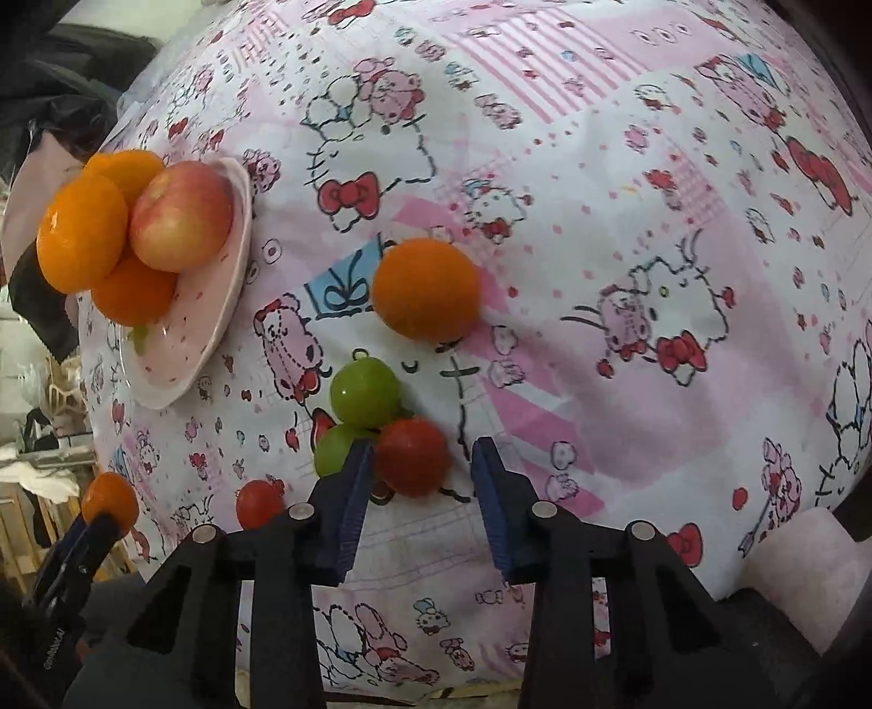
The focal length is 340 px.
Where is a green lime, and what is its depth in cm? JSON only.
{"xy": [364, 390], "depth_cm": 13.7}
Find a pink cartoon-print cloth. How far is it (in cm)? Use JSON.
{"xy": [652, 178], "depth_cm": 10.6}
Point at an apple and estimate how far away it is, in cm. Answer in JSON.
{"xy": [183, 215], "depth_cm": 15.4}
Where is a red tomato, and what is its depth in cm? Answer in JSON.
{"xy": [259, 503], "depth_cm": 16.2}
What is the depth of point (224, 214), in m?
0.185
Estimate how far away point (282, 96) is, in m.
0.198
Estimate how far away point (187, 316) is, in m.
0.215
